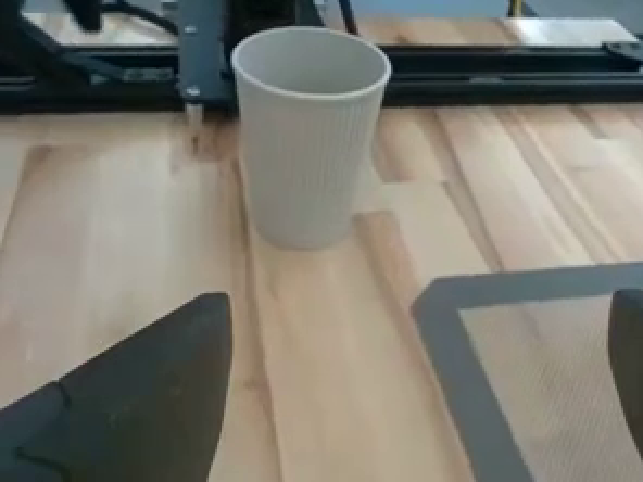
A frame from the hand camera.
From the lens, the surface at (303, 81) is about four hundred fourteen millimetres away.
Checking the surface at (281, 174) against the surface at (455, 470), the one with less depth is the surface at (455, 470).
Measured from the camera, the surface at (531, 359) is three hundred sixty-three millimetres away.
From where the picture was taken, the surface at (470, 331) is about three hundred seventy-five millimetres away.
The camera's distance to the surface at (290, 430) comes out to three hundred twenty-one millimetres.
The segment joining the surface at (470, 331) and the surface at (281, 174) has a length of one hundred thirty-one millimetres.
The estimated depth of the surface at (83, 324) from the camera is three hundred sixty-two millimetres.
